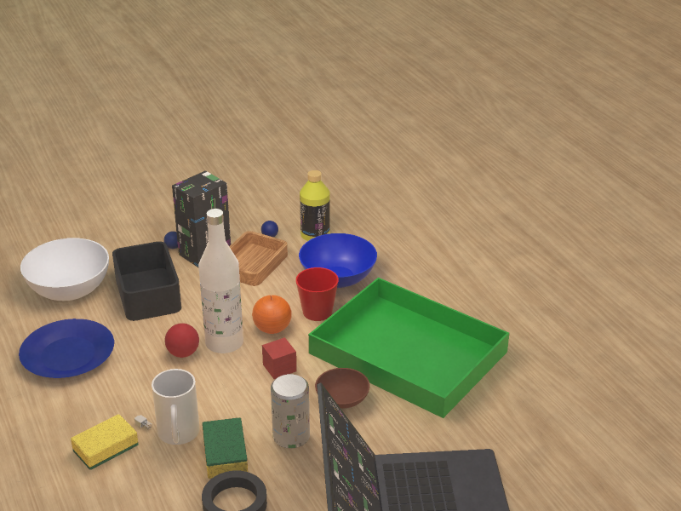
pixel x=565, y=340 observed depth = 2.18 m
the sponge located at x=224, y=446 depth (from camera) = 1.88 m
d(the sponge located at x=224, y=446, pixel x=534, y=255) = 0.90 m
